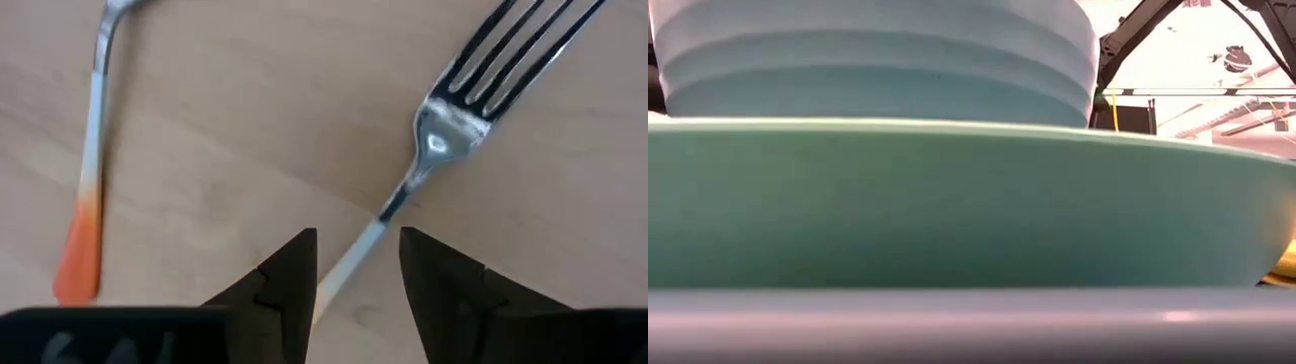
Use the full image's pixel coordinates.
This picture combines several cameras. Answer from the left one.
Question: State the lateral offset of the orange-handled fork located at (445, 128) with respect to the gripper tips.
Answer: I'd say 3.1 centimeters right.

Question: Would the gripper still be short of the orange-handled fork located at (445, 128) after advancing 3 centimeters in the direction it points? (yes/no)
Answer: no

